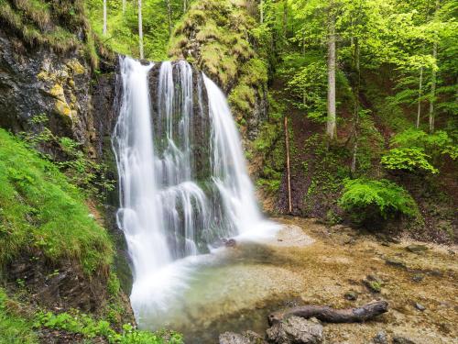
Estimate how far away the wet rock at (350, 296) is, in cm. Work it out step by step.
Edge pixels: (343, 296), (357, 296)
Actual span ≈ 31.4 cm
Apparent span = 357 − 343 = 14 px
Focal length ≈ 280 px
Distance from the camera = focal length × actual span / apparent span = 280 × 31.4 / 14 = 628.0 cm
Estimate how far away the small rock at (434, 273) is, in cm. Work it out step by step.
Edge pixels: (428, 271), (443, 274)
Actual span ≈ 39.6 cm
Apparent span = √((443 − 428)² + (274 − 271)²) = 15 px
Distance from the camera = focal length × actual span / apparent span = 280 × 39.6 / 15 = 739.2 cm
